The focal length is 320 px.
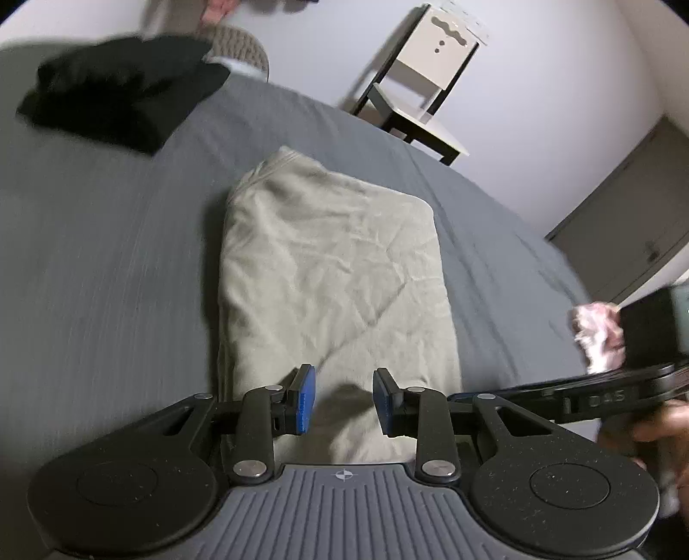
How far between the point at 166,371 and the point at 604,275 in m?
2.738

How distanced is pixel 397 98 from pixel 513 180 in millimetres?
1151

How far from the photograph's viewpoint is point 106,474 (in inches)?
1.91

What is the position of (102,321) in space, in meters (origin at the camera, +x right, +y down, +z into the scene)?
(-0.122, 0.011, 0.128)

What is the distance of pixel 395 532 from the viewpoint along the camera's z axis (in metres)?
0.045

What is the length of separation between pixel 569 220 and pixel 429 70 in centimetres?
191.6

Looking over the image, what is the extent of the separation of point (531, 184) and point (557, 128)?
479 mm

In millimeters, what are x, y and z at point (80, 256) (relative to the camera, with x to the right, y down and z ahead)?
(-151, -25, 137)

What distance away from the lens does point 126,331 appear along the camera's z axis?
13.3 centimetres

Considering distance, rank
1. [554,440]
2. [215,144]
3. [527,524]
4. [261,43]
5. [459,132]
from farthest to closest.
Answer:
[459,132]
[261,43]
[215,144]
[554,440]
[527,524]

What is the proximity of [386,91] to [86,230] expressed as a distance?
55.91 inches

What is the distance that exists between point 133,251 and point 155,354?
2.66 inches

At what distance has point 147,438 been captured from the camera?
65 millimetres

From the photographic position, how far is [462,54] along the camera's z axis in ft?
3.764

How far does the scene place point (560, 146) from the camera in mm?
1646

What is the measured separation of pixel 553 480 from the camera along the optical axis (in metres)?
0.050

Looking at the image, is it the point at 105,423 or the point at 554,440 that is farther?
the point at 105,423

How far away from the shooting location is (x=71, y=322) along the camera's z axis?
4.68 inches

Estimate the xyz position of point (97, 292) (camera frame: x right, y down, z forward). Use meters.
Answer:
(-0.131, -0.004, 0.134)

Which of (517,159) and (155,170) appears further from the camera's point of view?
(517,159)

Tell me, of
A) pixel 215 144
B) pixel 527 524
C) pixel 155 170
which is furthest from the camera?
pixel 215 144

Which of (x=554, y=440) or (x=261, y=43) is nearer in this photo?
(x=554, y=440)

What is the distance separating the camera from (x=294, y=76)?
4.072ft
